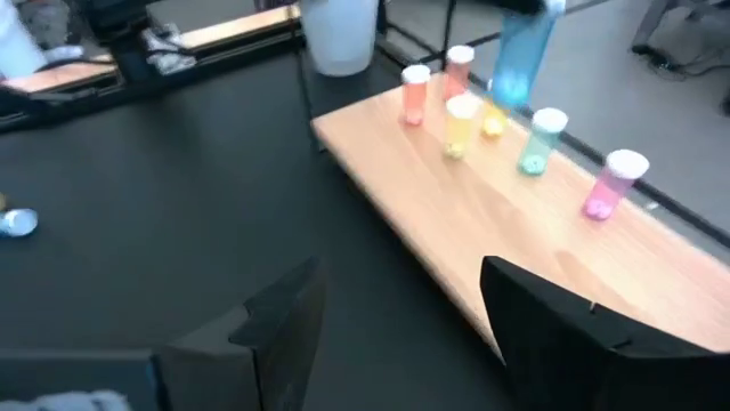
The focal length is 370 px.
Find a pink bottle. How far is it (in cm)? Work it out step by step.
Pixel: (416, 94)
Edge pixels: (416, 65), (416, 125)
Apparent span = 125 − 65 = 60 px
True span ≈ 6.3 cm
Distance = focal length × true span ÷ apparent span = 370 × 6.3 ÷ 60 = 38.9 cm
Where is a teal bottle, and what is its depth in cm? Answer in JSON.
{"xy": [542, 140], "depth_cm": 33.8}
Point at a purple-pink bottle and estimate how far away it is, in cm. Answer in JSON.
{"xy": [615, 184], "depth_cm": 29.7}
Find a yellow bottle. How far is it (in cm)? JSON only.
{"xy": [462, 123], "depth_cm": 35.4}
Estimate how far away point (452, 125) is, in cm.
35.9
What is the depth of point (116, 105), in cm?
55.3
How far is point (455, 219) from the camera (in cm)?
33.5
